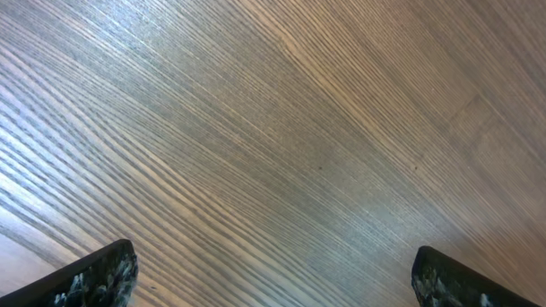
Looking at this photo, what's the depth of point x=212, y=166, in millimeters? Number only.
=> 228
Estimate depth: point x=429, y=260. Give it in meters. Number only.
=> 0.086
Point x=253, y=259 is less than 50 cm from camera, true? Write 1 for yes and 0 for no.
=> 1
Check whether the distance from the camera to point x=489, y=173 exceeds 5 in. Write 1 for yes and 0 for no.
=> 1
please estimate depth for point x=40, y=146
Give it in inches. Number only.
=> 8.0
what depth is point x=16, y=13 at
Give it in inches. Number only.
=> 7.3
